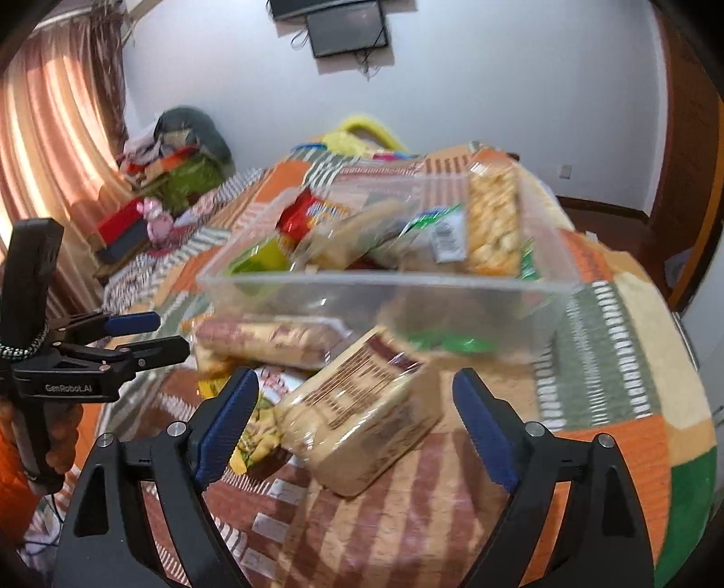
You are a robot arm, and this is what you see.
Estimate depth: the point at (267, 342). Report lengths in centimetres. Answer: about 14.9cm
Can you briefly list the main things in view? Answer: Gripper jaws, another handheld gripper, plastic bin, packaged snacks, patterned bedcover, curtains, wall-mounted screen
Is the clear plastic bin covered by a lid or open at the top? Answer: Open at the top
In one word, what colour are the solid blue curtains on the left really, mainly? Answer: Orange
